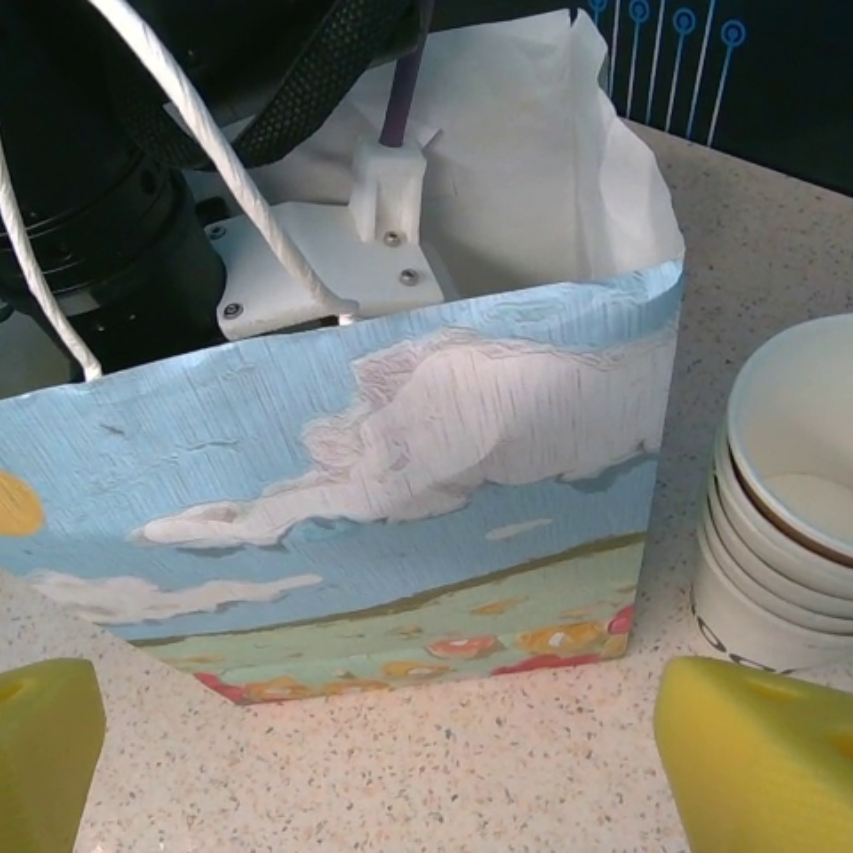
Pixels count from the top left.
To come at the white cup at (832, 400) from its side facing the gripper, should you approach it from its left or right, in the camera's view?

Left.

Splitting the image down the middle and listing items per half, on which half's list, right or left, does the white cup appear?

Right.

